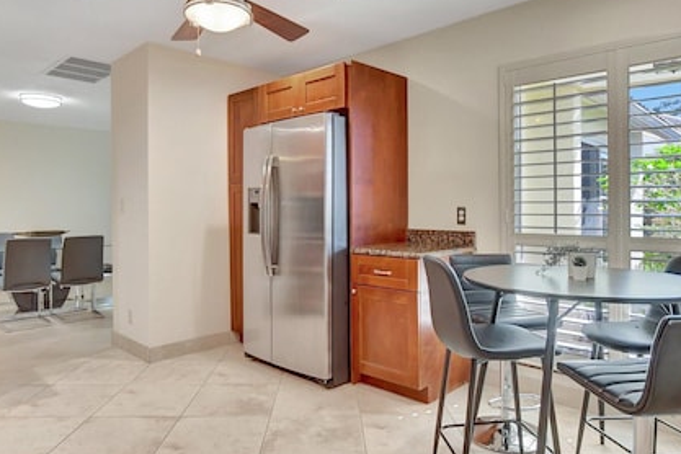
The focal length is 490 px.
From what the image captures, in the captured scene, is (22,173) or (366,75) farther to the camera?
(22,173)

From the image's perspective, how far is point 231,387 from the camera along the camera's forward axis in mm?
3377

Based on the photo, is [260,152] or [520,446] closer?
[520,446]

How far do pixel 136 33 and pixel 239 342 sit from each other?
8.71ft

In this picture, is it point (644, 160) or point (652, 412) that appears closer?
point (652, 412)

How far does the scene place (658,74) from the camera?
8.45 feet

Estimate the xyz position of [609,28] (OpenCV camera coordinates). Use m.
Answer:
(1.55, -1.14, 2.76)

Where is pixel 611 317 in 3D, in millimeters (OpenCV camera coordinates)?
(1544, 514, 2764)

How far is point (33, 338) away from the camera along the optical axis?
15.6ft

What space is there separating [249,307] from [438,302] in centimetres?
218

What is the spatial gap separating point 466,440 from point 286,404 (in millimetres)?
1432

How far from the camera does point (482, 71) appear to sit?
3.34 m

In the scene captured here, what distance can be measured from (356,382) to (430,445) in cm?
95

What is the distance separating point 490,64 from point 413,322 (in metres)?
1.80

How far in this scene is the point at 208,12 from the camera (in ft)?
7.68

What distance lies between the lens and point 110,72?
15.5 ft

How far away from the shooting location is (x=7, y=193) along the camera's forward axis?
725 cm

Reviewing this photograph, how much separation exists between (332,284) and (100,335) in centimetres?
276

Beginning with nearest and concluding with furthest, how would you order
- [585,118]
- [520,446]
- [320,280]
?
1. [520,446]
2. [585,118]
3. [320,280]

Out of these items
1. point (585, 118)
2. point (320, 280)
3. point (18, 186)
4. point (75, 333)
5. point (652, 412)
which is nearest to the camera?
point (652, 412)

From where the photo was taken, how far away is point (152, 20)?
344 cm

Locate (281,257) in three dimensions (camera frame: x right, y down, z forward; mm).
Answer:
(-418, 215, 3570)

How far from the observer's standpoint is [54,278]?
568 cm
